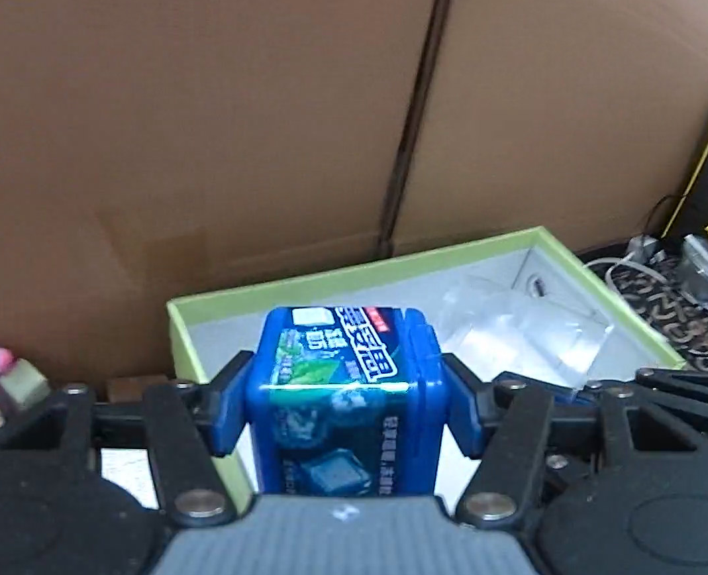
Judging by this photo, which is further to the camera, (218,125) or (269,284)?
(269,284)

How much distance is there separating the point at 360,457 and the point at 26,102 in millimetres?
181

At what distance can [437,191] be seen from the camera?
32.6cm

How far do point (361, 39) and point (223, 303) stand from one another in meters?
0.155

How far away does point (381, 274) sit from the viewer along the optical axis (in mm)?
298

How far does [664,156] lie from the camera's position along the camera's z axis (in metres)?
0.508

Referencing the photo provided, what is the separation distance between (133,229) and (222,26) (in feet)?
0.346

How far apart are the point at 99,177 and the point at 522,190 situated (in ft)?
1.028

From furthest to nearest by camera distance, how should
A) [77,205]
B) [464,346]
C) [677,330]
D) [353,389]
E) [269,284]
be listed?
[677,330] → [464,346] → [269,284] → [77,205] → [353,389]

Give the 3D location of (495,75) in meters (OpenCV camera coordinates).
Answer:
(0.093, -0.135, 0.289)

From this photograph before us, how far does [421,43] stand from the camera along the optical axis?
24.8 cm

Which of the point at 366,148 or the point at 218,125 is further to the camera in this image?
the point at 366,148

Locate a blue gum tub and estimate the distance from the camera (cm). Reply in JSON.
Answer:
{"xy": [347, 396], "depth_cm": 11.2}

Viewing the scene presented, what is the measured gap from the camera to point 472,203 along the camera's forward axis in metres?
0.355

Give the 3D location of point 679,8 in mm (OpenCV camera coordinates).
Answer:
(332, -270, 356)

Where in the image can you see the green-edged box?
(615,290)

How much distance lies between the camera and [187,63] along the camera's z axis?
0.619ft

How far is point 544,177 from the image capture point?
1.268 ft

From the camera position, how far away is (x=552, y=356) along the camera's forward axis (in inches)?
14.30
